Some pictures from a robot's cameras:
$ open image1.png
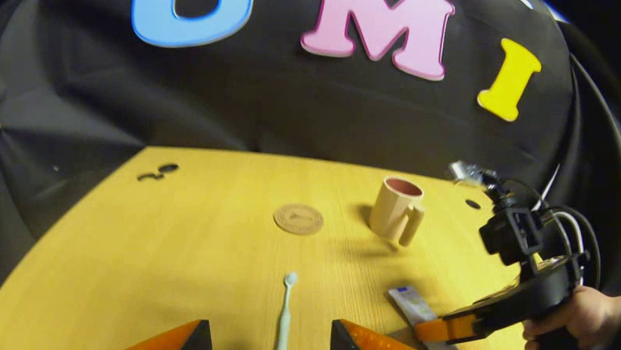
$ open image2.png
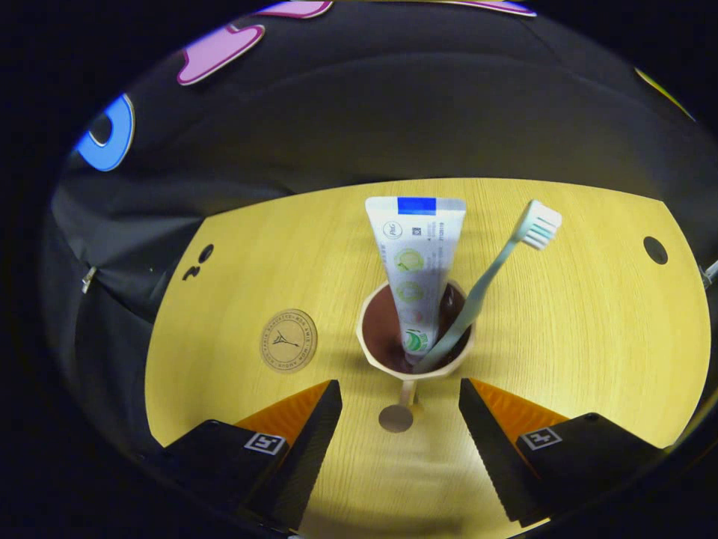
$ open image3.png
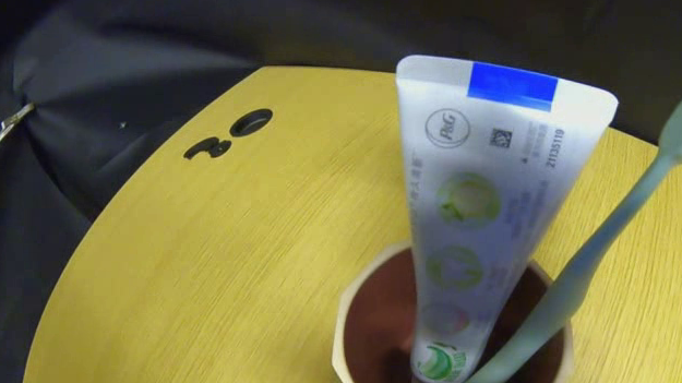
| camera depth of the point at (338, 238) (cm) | 27 |
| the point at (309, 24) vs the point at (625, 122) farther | point at (309, 24) |
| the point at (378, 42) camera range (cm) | 37 |
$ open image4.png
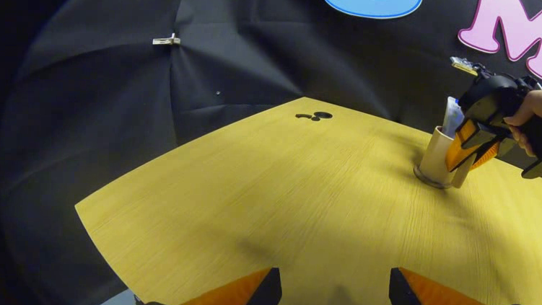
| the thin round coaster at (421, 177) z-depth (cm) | 36 |
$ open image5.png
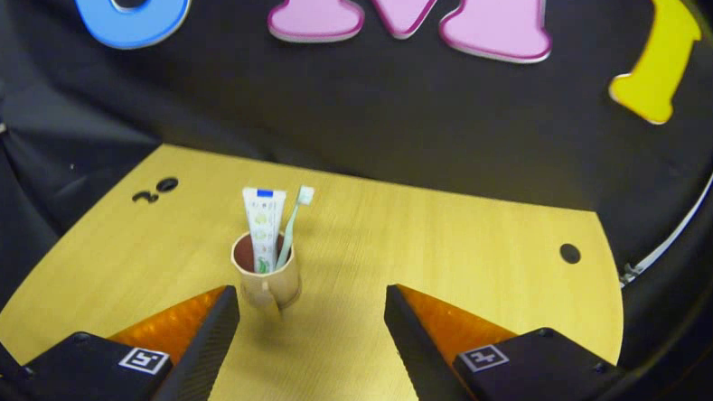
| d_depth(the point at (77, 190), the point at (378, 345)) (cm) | 21 |
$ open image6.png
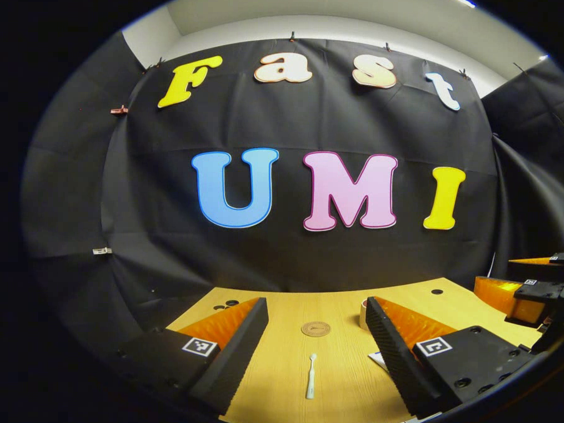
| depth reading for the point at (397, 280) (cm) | 69 |
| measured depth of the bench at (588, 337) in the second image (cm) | 15 |
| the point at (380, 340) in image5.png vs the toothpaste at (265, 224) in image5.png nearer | toothpaste at (265, 224) in image5.png |
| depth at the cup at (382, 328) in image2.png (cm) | 18 |
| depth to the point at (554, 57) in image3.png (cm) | 25 |
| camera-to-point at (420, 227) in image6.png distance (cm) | 66 |
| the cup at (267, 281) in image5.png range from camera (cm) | 31 |
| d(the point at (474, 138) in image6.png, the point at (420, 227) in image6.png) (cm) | 63 |
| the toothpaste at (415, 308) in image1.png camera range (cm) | 28 |
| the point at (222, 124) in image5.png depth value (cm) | 51 |
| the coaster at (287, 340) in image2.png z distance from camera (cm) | 28 |
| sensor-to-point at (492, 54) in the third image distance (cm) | 30 |
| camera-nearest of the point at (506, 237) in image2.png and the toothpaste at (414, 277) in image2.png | toothpaste at (414, 277) in image2.png |
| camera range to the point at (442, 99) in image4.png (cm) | 50 |
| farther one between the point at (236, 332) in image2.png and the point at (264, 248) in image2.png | point at (264, 248) in image2.png |
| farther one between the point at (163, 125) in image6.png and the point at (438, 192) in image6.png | point at (163, 125) in image6.png |
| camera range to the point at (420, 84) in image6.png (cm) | 60 |
